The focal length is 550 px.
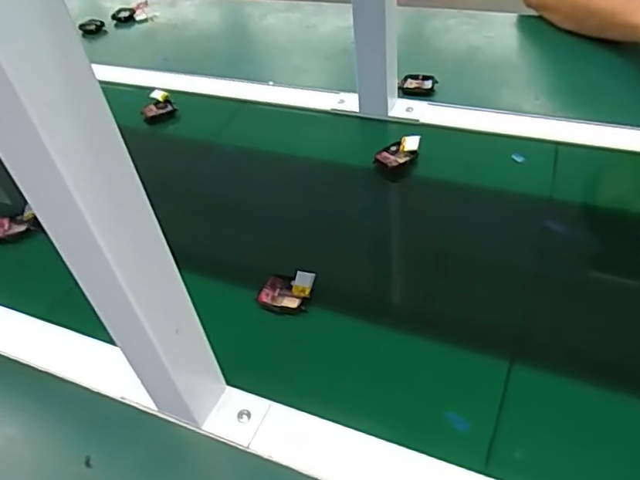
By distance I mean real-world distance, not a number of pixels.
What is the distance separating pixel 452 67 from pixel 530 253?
30.7 centimetres

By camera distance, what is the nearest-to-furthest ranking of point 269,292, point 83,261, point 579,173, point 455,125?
point 83,261 < point 269,292 < point 579,173 < point 455,125

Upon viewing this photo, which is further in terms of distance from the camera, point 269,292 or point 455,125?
point 455,125

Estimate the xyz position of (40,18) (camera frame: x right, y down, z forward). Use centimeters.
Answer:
(-11.1, -8.8, 21.9)

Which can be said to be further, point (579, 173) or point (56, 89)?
point (579, 173)

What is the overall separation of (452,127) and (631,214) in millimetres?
215

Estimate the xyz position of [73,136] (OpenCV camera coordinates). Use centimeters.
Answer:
(-11.1, -4.7, 24.7)

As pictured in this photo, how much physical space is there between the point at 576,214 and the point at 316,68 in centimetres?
44.2

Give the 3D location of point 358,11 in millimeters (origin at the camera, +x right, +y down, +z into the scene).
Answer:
(43, -253, 609)

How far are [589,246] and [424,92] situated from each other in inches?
10.97

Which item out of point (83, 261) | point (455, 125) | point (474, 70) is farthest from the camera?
point (474, 70)

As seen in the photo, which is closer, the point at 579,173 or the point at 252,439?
the point at 252,439

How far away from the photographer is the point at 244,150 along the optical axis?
0.71m

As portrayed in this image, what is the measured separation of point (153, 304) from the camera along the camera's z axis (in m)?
0.33

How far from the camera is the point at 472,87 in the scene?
74.4 cm

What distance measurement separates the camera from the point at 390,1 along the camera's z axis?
0.60 m

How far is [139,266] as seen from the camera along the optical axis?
0.31 m

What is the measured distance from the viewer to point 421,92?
0.71 m

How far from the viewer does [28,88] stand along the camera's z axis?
22.2cm

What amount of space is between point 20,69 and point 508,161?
518 mm

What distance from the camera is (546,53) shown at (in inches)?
30.70

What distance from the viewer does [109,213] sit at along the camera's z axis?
0.28m

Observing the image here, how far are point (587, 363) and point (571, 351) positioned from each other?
20mm
